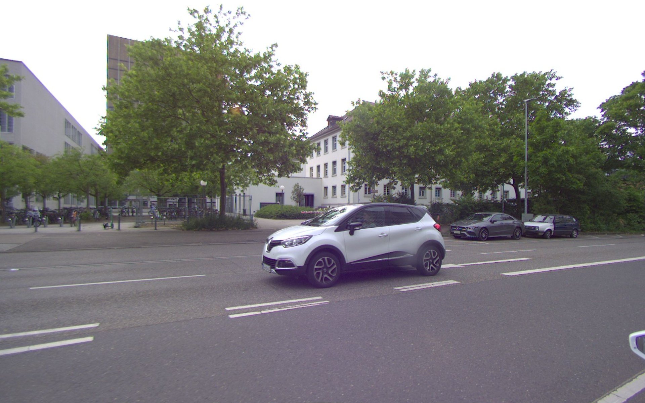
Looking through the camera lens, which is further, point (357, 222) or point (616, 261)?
point (616, 261)

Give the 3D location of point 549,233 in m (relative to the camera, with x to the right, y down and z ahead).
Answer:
(14.07, 1.80, 20.74)

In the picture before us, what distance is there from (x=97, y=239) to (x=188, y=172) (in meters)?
11.3

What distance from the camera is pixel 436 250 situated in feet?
24.5

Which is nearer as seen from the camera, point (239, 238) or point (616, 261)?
point (616, 261)

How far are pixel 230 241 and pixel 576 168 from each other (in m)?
23.7

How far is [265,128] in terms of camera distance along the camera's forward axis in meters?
15.9

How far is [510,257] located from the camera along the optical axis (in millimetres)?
9795

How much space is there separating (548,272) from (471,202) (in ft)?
73.2

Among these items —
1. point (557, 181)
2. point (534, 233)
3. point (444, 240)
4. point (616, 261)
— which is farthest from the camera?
point (557, 181)

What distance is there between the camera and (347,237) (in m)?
6.33

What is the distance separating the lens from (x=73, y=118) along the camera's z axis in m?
69.8

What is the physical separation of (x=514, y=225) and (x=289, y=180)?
32.0 metres

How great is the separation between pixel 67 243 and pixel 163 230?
5.04 m

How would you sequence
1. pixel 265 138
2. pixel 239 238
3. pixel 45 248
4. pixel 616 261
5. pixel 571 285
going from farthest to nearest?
pixel 265 138
pixel 239 238
pixel 45 248
pixel 616 261
pixel 571 285

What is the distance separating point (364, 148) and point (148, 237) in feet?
46.2

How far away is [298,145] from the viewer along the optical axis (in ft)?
56.8

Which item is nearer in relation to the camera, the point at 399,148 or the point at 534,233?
the point at 534,233

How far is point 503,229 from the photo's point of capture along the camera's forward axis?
18.0 meters

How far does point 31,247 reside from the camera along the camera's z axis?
11.0 meters

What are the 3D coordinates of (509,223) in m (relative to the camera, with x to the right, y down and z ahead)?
(10.11, 1.01, 18.09)

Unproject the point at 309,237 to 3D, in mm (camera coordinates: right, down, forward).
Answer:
(-289, 604, 6180)

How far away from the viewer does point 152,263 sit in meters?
8.67
